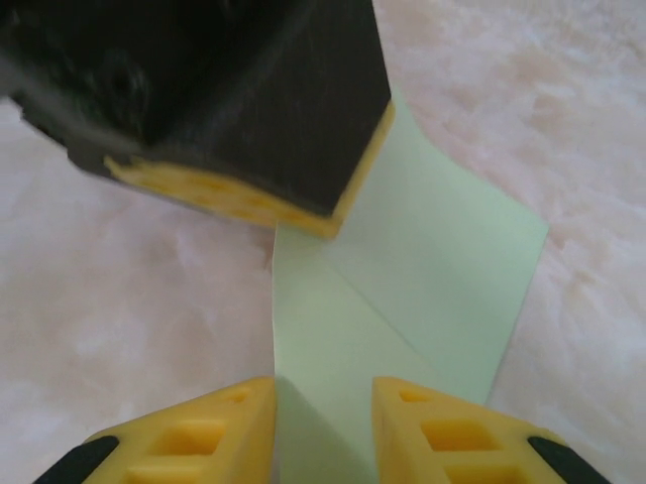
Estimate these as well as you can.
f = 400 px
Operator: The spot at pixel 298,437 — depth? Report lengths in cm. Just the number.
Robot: 11.5
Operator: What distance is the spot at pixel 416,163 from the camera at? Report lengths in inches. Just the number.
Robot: 7.4
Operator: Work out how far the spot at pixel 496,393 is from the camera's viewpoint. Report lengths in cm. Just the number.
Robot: 13.1
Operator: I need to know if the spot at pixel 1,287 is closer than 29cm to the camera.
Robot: yes
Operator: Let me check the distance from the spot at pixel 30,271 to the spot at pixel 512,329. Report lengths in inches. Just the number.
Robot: 6.8
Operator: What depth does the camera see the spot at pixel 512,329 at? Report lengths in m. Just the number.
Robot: 0.146
